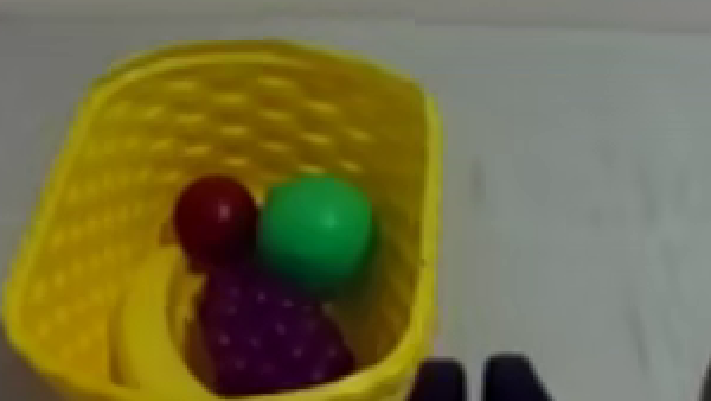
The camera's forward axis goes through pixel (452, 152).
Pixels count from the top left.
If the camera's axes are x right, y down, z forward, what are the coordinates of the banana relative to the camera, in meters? (-0.154, 0.082, 0.447)
